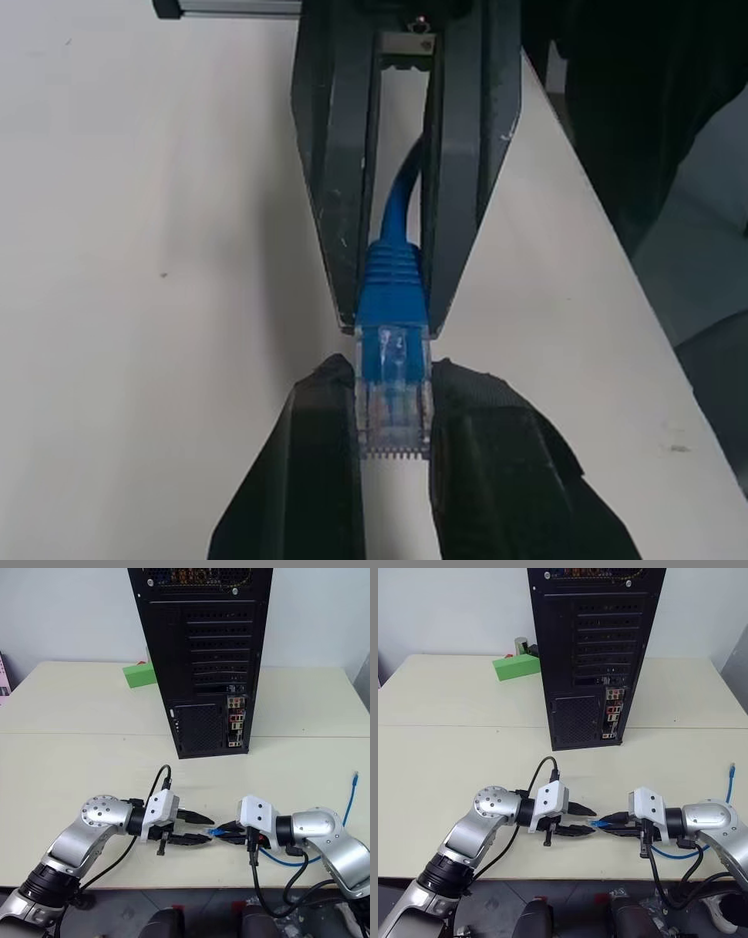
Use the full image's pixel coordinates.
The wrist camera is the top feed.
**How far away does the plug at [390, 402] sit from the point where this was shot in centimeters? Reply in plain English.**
The image puts the plug at [390, 402] at a depth of 9.1 centimetres.

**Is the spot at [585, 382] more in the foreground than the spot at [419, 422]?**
No

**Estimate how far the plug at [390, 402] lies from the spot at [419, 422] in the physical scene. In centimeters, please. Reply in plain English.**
Measured in 3D, the distance from the spot at [419, 422] to the plug at [390, 402] is 0.5 centimetres.

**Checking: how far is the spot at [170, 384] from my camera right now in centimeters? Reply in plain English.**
In camera coordinates, the spot at [170, 384] has a depth of 16.3 centimetres.

